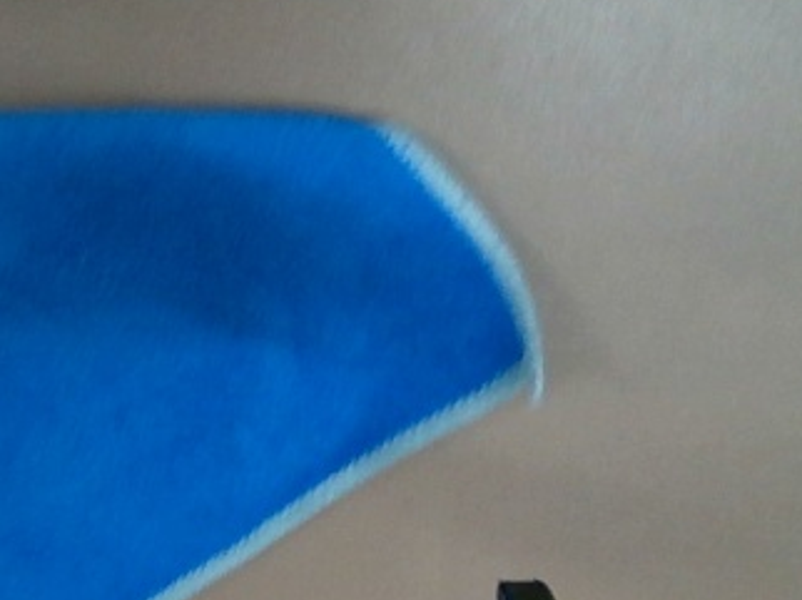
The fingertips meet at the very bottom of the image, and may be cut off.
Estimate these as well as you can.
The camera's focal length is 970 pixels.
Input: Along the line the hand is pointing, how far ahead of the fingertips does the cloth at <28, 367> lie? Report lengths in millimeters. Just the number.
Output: 97
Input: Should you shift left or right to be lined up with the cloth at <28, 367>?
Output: left
